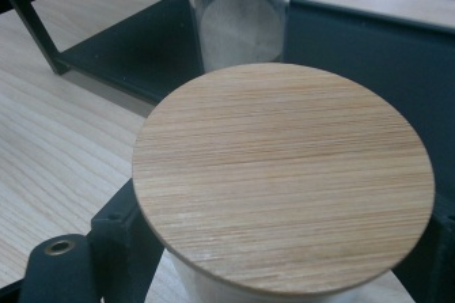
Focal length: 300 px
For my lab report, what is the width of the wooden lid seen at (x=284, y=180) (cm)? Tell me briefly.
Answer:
About 6.7 centimetres, judging by the image.
